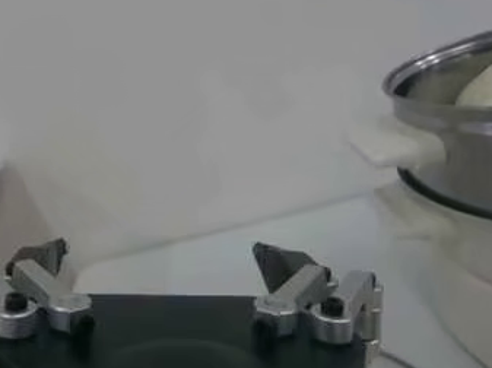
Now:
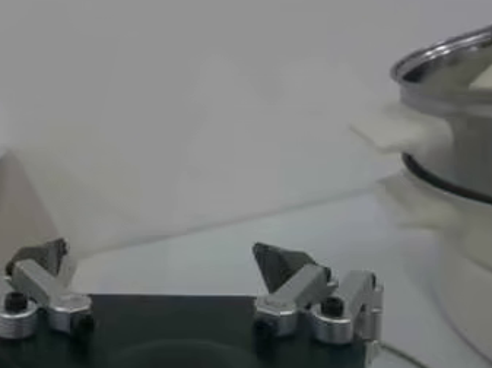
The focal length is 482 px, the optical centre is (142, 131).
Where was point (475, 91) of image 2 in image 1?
[464, 108]
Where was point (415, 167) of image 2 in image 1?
[409, 179]
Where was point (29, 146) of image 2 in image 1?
[27, 158]
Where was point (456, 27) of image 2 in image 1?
[446, 31]
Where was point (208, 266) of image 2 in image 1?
[208, 274]
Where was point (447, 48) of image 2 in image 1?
[437, 58]
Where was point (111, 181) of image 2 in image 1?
[110, 191]
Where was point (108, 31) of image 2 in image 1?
[103, 42]
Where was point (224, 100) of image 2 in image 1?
[219, 108]
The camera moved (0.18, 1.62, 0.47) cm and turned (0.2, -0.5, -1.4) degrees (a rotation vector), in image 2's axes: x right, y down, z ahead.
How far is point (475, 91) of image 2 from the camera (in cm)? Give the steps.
Match in image 1: (464, 108)
Lens distortion: small
Corrected for the turn = (464, 108) rotated by (-0.2, 0.5, 1.4) degrees = (471, 118)
Shift in y = 118 - 91 = 27 px
Pixels from centre = 118 - 131 = -13 px
Depth = (focal length * move down - pixels from centre * move ahead) / shift = (482 * 1.62 - (-13) * 0.47) / 27 = (780.84 - (-6.11)) / 27 = 786.95 / 27 = 29.1 cm
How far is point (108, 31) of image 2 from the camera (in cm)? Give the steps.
Match in image 1: (103, 42)
Lens distortion: small
Corrected for the turn = (103, 42) rotated by (-0.2, 0.5, 1.4) degrees = (109, 43)
Shift in y = 43 - 31 = 12 px
Pixels from centre = 43 - 131 = -88 px
Depth = (focal length * move down - pixels from centre * move ahead) / shift = (482 * 1.62 - (-88) * 0.47) / 12 = (780.84 - (-41.36)) / 12 = 822.2 / 12 = 68.5 cm
